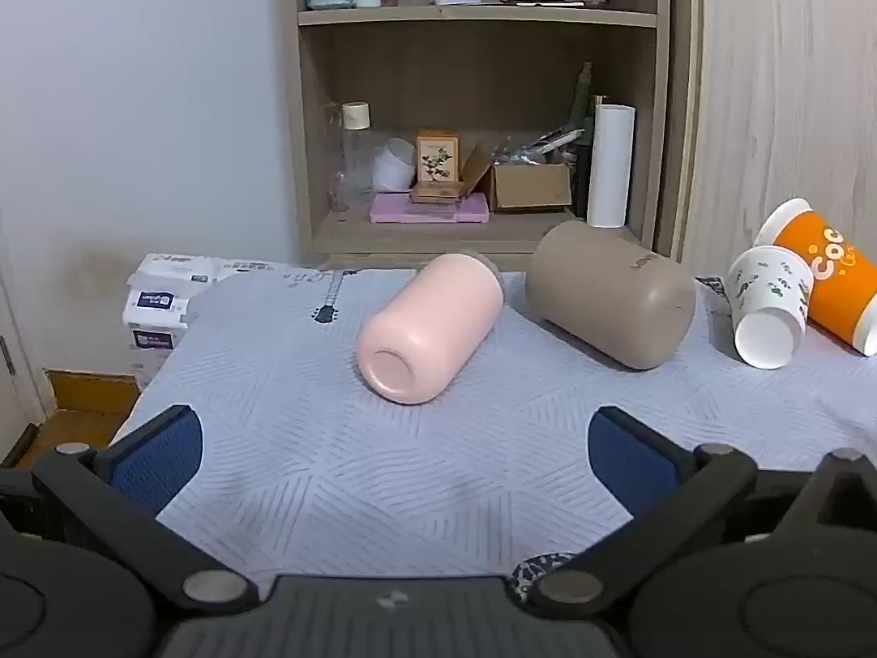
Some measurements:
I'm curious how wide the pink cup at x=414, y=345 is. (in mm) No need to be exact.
roughly 58 millimetres

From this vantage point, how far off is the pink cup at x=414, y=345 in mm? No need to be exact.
roughly 340 millimetres

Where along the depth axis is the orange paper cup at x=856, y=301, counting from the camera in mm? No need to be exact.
roughly 363 millimetres

